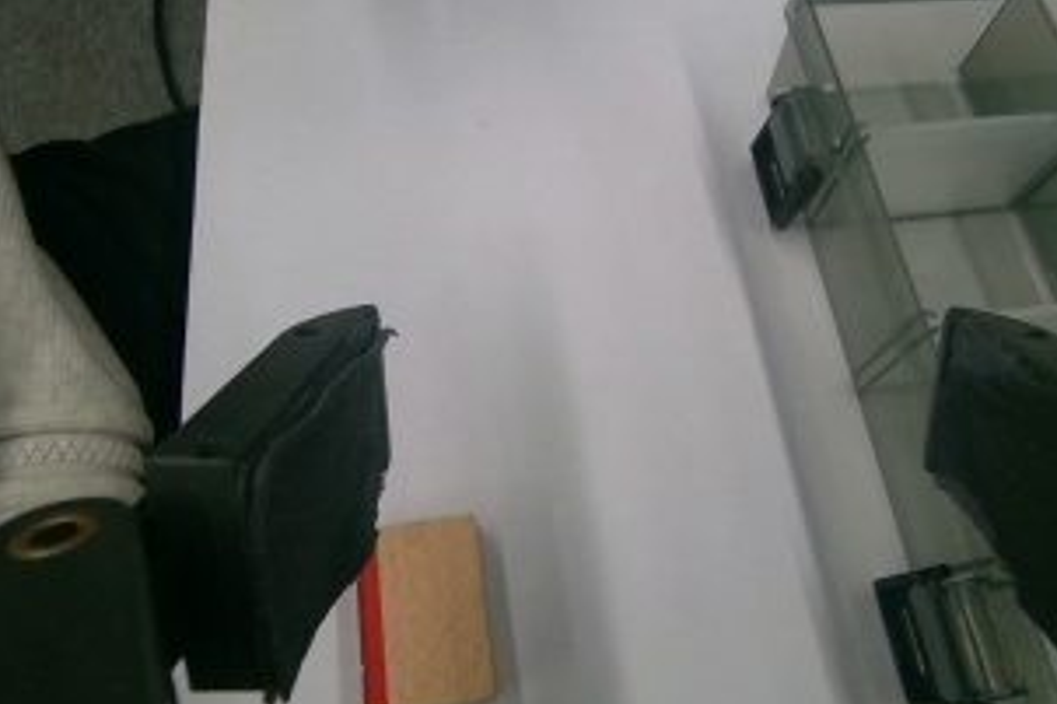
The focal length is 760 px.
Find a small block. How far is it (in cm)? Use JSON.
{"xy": [432, 614], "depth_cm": 14.6}
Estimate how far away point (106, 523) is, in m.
0.06
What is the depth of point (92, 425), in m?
0.20
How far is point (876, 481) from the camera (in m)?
0.18
